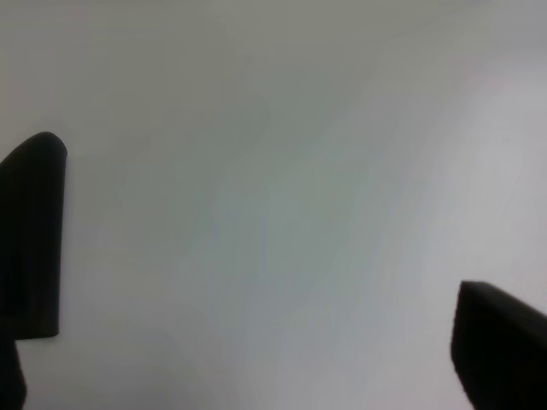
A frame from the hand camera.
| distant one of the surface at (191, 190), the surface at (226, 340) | surface at (191, 190) |
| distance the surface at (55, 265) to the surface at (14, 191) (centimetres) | 7.2 |
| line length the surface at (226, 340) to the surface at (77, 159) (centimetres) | 21.7 |
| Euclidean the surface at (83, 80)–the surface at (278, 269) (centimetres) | 27.4 |
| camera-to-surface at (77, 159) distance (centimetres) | 46.5 |
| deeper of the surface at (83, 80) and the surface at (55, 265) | surface at (83, 80) |
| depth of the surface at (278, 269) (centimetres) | 40.5 |
